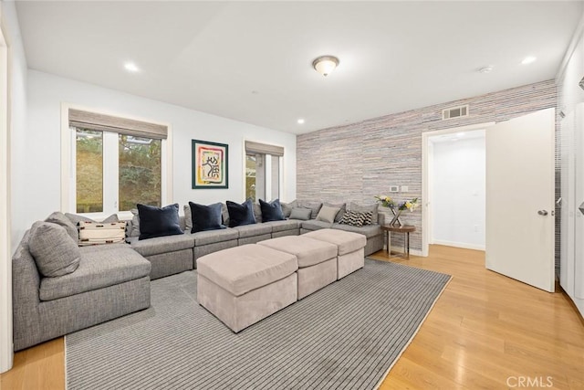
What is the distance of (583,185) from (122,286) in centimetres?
418

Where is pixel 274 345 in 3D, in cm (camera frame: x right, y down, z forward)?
(-13, 109, 176)

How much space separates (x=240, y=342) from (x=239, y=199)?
345 cm

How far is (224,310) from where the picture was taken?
2043 millimetres

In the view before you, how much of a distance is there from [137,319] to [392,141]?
4.52 m

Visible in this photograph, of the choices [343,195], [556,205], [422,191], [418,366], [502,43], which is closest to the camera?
[418,366]

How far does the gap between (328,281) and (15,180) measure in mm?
2960

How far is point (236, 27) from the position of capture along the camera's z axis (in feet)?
6.91

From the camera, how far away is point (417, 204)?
409 cm

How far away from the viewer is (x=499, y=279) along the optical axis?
3.09 m

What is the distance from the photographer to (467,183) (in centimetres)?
484

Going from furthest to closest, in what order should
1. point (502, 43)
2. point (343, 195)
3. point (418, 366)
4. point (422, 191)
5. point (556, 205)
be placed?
point (343, 195)
point (422, 191)
point (556, 205)
point (502, 43)
point (418, 366)

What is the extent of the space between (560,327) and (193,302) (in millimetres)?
3245

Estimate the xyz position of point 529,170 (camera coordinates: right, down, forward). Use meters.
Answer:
(2.89, -0.30, 2.96)

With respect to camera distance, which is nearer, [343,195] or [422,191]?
[422,191]

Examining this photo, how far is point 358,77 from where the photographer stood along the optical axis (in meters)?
3.02

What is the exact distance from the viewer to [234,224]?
4.34 meters

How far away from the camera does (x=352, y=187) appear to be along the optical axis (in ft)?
17.0

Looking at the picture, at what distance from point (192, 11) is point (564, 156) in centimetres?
401

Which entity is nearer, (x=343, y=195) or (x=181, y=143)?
(x=181, y=143)

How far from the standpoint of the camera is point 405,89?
134 inches

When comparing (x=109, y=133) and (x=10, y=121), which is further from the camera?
(x=109, y=133)

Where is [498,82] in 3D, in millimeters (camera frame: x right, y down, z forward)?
(2699, -1466, 3180)
